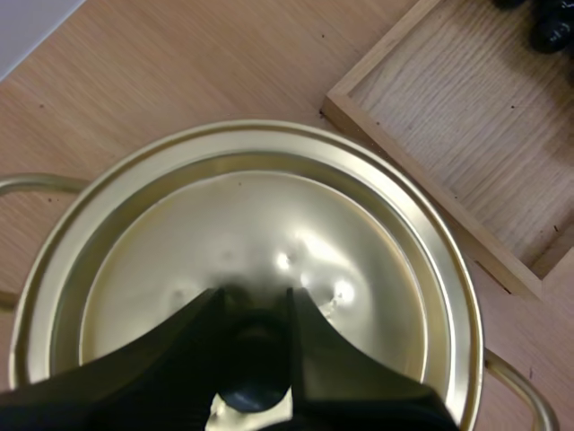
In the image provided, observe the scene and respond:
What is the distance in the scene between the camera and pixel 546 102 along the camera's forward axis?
0.208 meters

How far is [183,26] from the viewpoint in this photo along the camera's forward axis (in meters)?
0.212

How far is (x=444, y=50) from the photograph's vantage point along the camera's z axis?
0.679ft

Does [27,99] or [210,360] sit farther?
[27,99]

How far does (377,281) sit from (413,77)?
13.0cm

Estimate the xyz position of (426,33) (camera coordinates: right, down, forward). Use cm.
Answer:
(8.1, -10.5, 20.7)

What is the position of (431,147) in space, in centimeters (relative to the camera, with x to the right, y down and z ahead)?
(8.2, -3.7, 20.4)

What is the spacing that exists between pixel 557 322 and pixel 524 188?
0.084 metres

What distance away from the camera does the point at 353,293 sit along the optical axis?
0.142 meters

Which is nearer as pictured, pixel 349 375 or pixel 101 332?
pixel 349 375

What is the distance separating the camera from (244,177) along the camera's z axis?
14.1 cm

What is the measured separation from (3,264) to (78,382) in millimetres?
184

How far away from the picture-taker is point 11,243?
201 millimetres

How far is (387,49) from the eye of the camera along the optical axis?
0.624 ft

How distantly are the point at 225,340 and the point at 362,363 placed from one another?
0.061 m

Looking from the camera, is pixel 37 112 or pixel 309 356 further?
pixel 37 112

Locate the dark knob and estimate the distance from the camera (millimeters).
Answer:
[256,395], 114 millimeters

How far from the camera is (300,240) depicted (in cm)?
14.2
